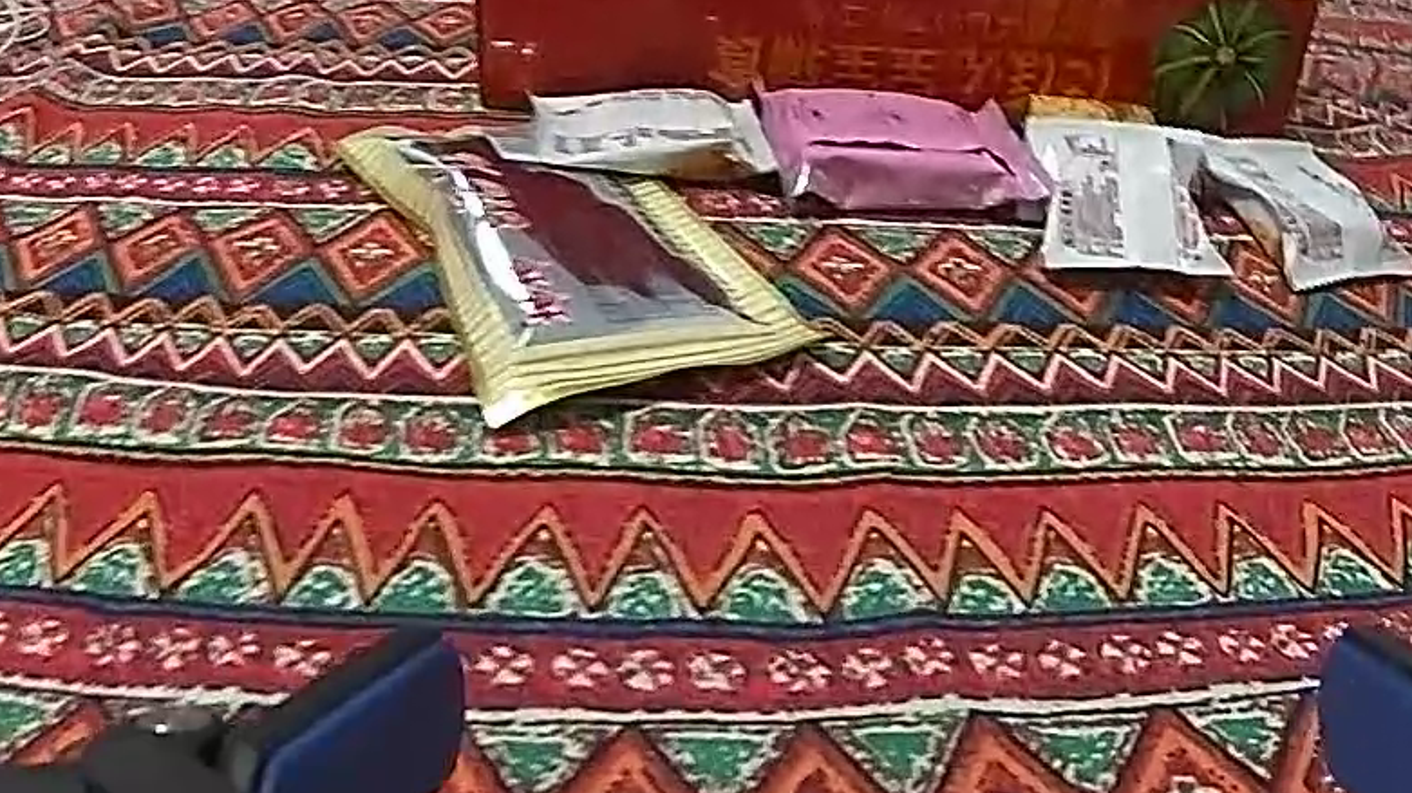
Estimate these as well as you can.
Which way in the image would the pink packet at x=899, y=154 need to slide to cover the yellow-edged packet at x=592, y=271, right or left? Answer: left
Putting the pink packet at x=899, y=154 and the yellow-edged packet at x=592, y=271 in a lunchbox without changing their sideways order in the image, on which side does the pink packet at x=899, y=154 end up: right or left? Answer: right
